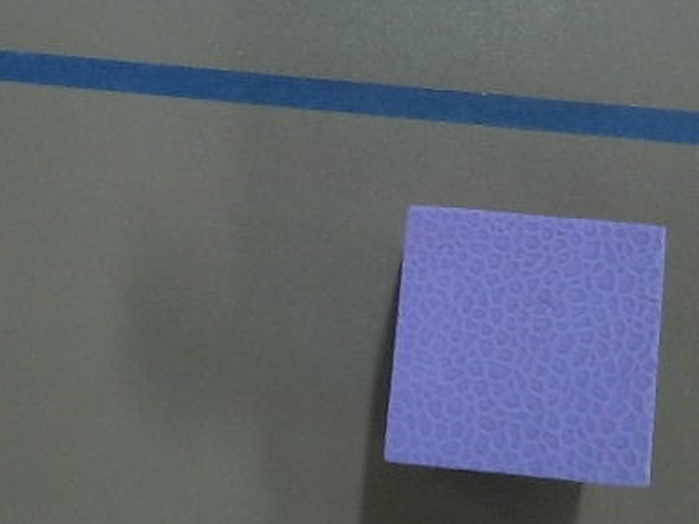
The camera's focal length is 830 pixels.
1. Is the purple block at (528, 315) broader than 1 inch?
Yes.
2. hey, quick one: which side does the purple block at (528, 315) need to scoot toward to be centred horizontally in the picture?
Left.
